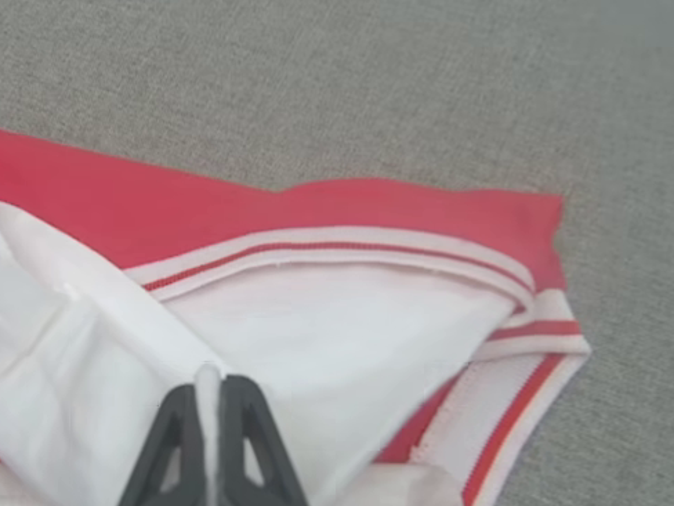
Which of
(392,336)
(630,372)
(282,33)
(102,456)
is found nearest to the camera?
(102,456)

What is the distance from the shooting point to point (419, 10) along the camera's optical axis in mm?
235

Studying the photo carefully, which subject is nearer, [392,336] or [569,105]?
[392,336]

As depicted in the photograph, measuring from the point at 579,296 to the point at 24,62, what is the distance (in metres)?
0.187

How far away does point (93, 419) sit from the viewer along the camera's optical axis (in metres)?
0.119

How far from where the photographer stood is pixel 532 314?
0.599ft

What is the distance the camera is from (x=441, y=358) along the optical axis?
0.145 metres

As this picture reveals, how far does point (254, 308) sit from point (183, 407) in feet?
0.184

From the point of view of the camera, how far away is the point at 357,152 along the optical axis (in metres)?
0.208

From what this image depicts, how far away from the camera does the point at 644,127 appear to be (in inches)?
8.63

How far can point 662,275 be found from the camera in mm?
199

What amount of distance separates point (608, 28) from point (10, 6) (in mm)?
201

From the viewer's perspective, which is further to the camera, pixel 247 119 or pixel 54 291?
pixel 247 119

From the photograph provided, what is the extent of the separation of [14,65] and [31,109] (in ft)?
0.071

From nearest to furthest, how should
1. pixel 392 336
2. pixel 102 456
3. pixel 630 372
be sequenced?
1. pixel 102 456
2. pixel 392 336
3. pixel 630 372

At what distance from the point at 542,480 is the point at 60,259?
0.412ft

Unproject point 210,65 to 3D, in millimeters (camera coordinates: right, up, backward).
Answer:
(-41, 61, -221)

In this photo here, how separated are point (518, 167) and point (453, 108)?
2.6cm

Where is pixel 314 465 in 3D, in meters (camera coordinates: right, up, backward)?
(-0.004, -0.041, -0.131)

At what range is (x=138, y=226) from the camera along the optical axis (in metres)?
0.177

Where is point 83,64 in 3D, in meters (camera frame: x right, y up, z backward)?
(-0.084, 0.064, -0.220)

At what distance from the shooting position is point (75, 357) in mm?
124

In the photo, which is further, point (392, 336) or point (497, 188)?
point (497, 188)
